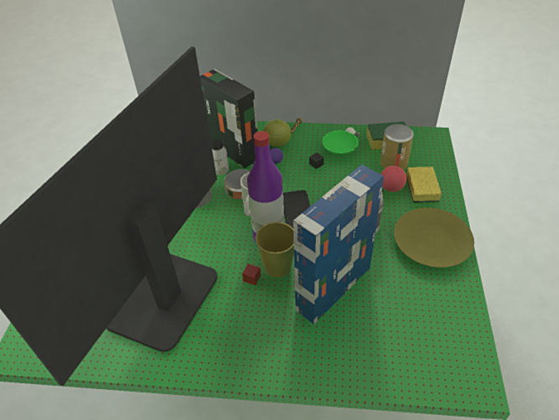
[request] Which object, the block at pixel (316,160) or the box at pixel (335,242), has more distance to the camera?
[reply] the block
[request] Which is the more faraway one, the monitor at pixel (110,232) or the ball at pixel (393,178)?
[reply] the ball
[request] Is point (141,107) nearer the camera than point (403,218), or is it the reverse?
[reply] point (141,107)
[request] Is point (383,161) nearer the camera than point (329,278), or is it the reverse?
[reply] point (329,278)
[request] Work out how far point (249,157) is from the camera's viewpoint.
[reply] 54.7 in
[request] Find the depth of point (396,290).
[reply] 43.5 in
